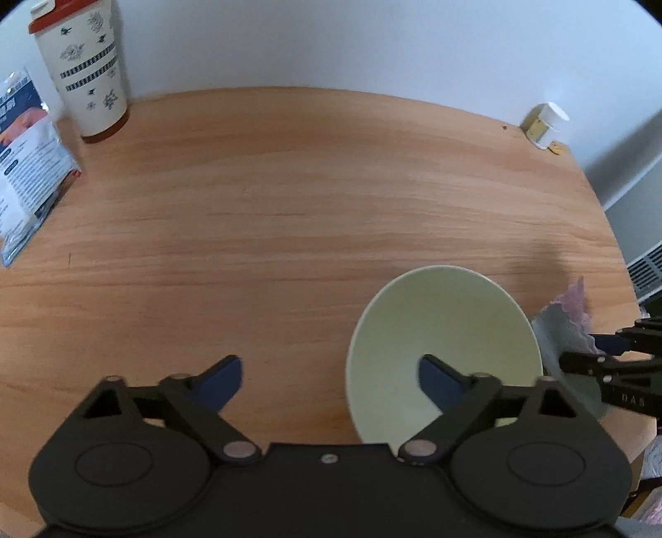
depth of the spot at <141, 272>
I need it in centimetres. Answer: 20.2cm
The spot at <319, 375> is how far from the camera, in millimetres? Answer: 195mm
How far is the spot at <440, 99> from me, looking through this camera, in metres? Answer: 0.330m
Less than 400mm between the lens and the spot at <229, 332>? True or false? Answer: true
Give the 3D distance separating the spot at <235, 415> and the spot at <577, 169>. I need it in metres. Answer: 0.557m
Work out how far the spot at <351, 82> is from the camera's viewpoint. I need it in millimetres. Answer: 308mm
